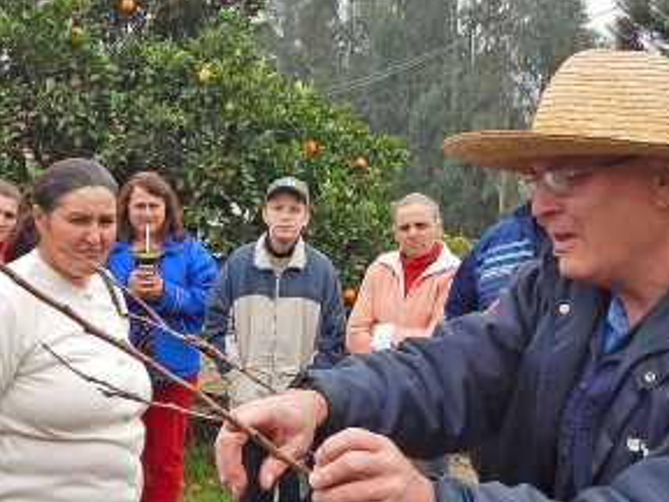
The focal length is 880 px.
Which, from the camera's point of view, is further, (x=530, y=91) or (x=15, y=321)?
(x=530, y=91)

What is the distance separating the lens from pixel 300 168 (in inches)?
263

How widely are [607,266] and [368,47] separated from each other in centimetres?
3052

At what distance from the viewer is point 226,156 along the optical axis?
6.62m

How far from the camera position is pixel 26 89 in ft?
21.5

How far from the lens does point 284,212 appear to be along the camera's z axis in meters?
4.69

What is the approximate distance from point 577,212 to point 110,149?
17.5ft

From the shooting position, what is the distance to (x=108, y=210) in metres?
2.73

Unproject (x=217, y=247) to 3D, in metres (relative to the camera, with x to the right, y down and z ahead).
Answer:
(-0.90, -0.03, 6.67)

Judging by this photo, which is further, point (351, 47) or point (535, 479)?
point (351, 47)

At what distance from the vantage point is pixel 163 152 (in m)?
6.67

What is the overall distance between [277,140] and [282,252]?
224 centimetres

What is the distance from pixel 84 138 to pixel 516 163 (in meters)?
5.21

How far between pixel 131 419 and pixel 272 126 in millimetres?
4316

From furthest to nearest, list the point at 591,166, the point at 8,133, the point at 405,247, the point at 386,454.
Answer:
the point at 8,133, the point at 405,247, the point at 591,166, the point at 386,454

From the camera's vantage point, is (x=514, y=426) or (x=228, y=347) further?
(x=228, y=347)

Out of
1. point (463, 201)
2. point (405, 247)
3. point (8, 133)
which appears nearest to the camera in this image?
point (405, 247)

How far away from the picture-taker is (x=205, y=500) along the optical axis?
597 cm

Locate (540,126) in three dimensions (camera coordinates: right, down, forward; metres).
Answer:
(0.39, -0.24, 1.71)

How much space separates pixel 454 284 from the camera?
12.9ft

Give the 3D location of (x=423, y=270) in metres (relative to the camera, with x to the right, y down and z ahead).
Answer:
(0.47, 0.11, 4.70)

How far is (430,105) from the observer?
93.2 feet

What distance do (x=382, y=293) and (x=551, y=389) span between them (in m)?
3.11
